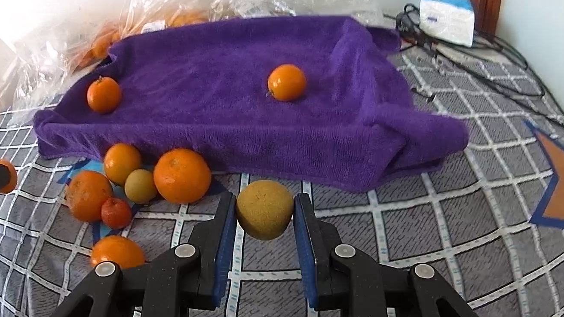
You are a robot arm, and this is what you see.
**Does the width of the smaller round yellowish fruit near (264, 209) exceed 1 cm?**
Yes

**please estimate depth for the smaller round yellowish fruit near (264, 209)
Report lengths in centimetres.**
I'd say 10.7 cm.

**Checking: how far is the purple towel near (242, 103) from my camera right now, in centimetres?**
23.9 cm or so.

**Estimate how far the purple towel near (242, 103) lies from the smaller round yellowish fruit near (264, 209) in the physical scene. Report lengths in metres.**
I'd say 0.147 m.

